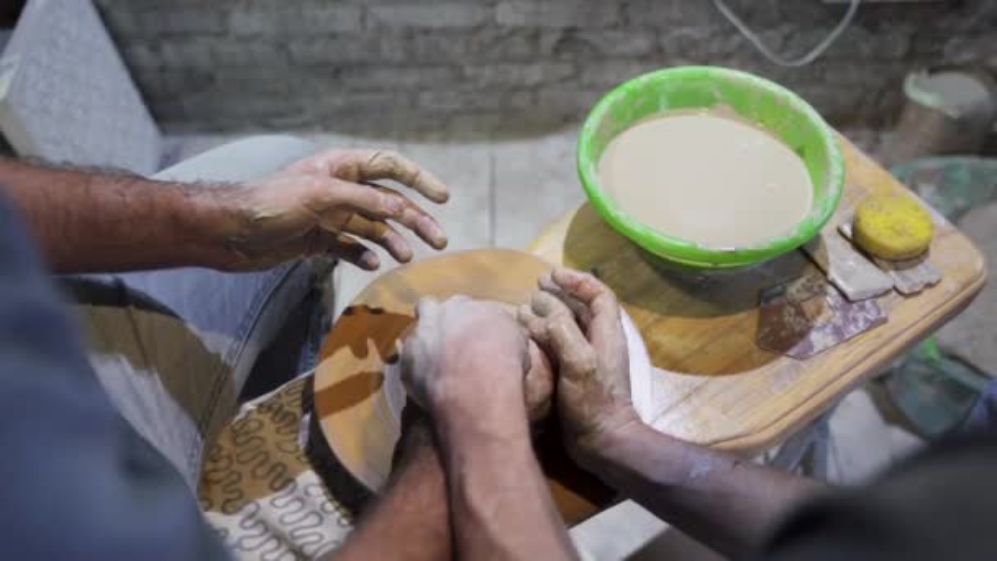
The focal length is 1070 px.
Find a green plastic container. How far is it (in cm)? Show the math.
Pixel: (709, 95)
Edge pixels: (581, 135), (843, 171)
Apparent size = sqrt((843 - 581)^2 + (171 - 135)^2) = 264 px
Real size ≈ 26.9 cm
Depth = focal length * real size / apparent size = 1070 * 26.9 / 264 = 109.0 cm
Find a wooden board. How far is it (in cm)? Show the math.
Pixel: (730, 325)
Edge pixels: (537, 253), (979, 289)
Apparent size = sqrt((979 - 537)^2 + (289 - 253)^2) = 443 px
Real size ≈ 42.9 cm
Depth = focal length * real size / apparent size = 1070 * 42.9 / 443 = 103.6 cm
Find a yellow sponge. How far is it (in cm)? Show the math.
Pixel: (892, 227)
Edge pixels: (855, 220), (933, 233)
Apparent size = sqrt((933 - 855)^2 + (233 - 220)^2) = 79 px
Real size ≈ 7.9 cm
Depth = focal length * real size / apparent size = 1070 * 7.9 / 79 = 107.0 cm
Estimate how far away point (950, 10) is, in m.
1.682
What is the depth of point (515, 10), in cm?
165.5
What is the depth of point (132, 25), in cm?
164.8
